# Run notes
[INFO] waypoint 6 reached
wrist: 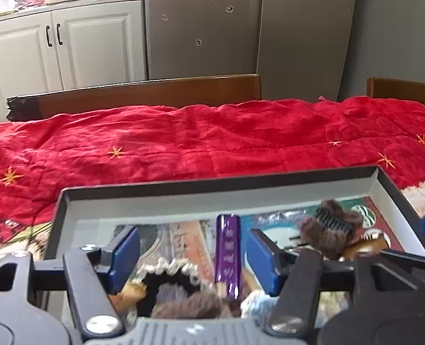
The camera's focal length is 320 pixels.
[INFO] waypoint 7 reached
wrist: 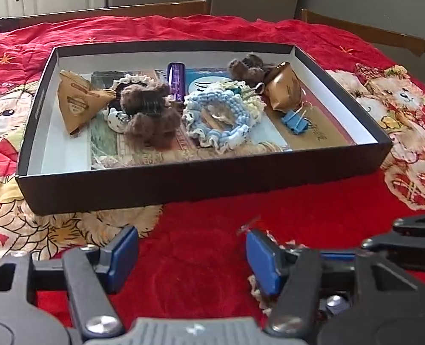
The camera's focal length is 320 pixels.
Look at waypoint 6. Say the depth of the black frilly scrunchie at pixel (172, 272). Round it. 8 inches
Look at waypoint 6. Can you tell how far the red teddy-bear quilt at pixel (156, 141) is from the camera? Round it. 15 inches
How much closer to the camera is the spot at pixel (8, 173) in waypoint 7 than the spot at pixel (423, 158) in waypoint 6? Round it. 6 inches
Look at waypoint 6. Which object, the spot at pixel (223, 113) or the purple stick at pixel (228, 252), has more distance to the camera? The spot at pixel (223, 113)
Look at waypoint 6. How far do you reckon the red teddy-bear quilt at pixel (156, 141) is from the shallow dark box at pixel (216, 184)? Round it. 5 inches
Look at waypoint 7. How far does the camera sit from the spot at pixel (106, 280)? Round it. 4 inches
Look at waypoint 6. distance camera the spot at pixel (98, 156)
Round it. 14 inches
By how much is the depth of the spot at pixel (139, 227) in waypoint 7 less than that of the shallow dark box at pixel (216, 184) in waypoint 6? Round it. 3 inches
